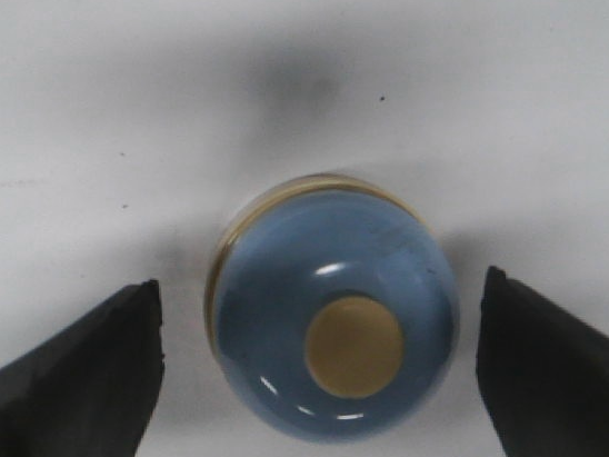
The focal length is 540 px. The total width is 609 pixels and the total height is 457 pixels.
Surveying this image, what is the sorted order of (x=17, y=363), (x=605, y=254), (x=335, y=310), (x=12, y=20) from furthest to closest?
(x=605, y=254) → (x=12, y=20) → (x=335, y=310) → (x=17, y=363)

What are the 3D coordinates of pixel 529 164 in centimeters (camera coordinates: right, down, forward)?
(6.4, -1.8, 15.3)

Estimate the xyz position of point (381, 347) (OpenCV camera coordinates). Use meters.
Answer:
(0.016, 0.024, 0.112)

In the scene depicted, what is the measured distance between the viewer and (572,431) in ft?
0.271

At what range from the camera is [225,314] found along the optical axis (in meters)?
0.122

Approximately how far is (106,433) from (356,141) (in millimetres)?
92

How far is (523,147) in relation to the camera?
15.2cm

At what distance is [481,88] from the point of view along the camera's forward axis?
0.487ft

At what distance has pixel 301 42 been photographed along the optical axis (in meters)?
0.143

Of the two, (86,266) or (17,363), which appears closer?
(17,363)

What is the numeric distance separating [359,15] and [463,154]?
0.157 feet

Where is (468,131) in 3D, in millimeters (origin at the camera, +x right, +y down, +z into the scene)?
(46, -27, 150)

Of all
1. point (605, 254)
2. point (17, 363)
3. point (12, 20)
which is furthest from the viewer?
point (605, 254)

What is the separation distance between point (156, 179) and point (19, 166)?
0.110 ft

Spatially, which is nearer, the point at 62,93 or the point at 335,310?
the point at 335,310

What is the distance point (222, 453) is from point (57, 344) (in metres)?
0.083

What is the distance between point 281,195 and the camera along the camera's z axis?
13.7 cm

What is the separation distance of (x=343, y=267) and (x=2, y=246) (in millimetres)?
89

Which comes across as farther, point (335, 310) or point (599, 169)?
point (599, 169)

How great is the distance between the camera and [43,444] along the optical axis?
74 mm

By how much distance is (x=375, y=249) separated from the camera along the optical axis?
0.384ft

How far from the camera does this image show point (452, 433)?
161mm

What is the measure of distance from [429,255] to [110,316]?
67mm
